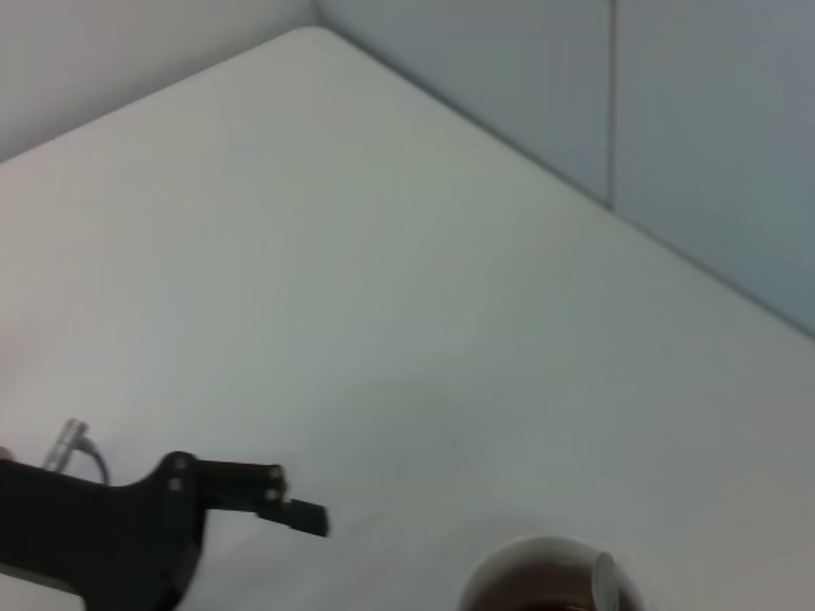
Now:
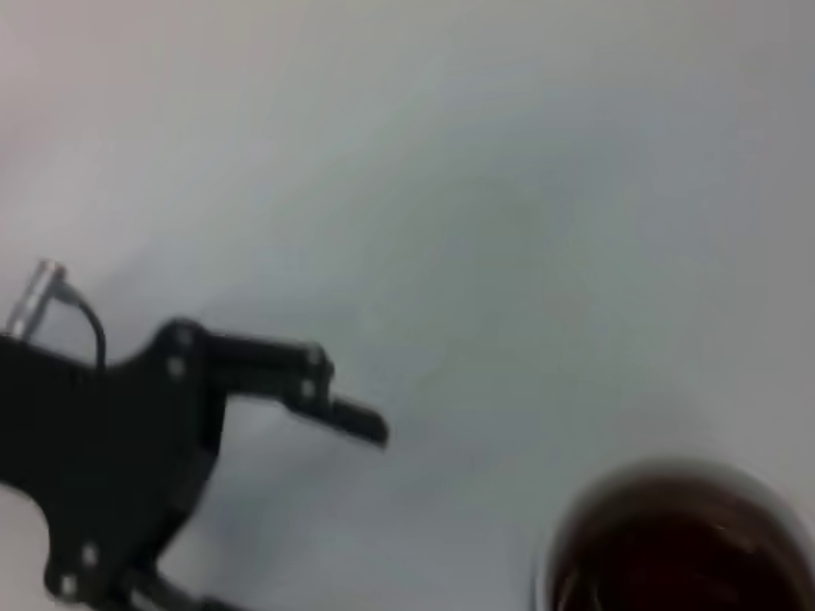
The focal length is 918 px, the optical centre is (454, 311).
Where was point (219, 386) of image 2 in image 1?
[206, 498]
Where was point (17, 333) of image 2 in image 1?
[52, 470]
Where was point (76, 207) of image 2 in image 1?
[63, 399]
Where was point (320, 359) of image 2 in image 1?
[279, 474]
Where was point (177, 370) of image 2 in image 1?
[176, 487]
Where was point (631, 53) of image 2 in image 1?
[501, 280]
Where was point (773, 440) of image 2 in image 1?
[611, 549]
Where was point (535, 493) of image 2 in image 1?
[438, 599]
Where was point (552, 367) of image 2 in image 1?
[449, 504]
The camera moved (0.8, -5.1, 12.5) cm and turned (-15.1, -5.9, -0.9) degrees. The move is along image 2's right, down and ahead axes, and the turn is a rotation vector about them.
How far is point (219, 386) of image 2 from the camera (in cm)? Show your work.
Same point in image 1: (206, 498)
Lens distortion: small
Without the rotation = (206, 498) rotated by (15.1, 5.9, 0.9) degrees = (308, 249)
Disparity in y = 249 - 386 = -137 px
Pixels from centre = 249 - 311 = -62 px
Depth = (focal length * move down - pixels from centre * move ahead) / disparity = (918 * (-5.1) - (-62) * 12.5) / (-137) = (-4681.8 - (-775)) / (-137) = -3906.8 / (-137) = 28.5 cm
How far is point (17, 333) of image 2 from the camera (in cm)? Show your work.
Same point in image 1: (52, 470)
Lens distortion: small
Without the rotation = (52, 470) rotated by (15.1, 5.9, 0.9) degrees = (163, 219)
Disparity in x = 163 - 17 = 146 px
Pixels from centre = 163 - 454 = -291 px
Depth = (focal length * move right - pixels from centre * move ahead) / disparity = (918 * 0.8 - (-291) * 12.5) / 146 = (734.4 - (-3637.5)) / 146 = 4371.9 / 146 = 29.9 cm
